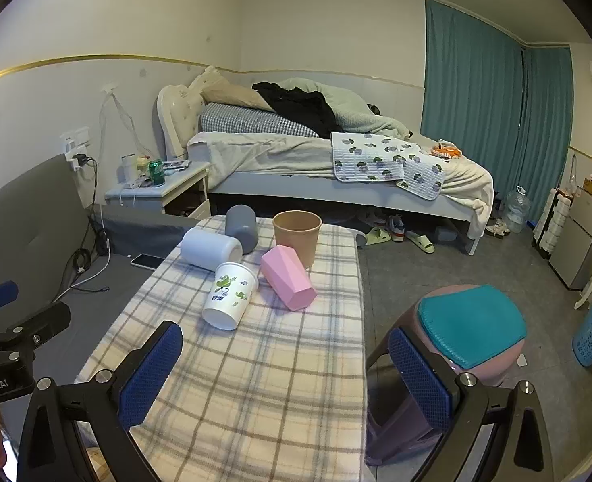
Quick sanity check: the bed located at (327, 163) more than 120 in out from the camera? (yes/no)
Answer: no
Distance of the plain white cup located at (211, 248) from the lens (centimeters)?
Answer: 41.4 cm
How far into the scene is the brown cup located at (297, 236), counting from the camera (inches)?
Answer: 16.6 in
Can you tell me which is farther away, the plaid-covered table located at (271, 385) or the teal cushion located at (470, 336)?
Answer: the teal cushion
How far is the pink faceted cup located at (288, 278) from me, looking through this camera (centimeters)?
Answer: 36.6 cm
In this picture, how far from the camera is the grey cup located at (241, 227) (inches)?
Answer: 18.7 in
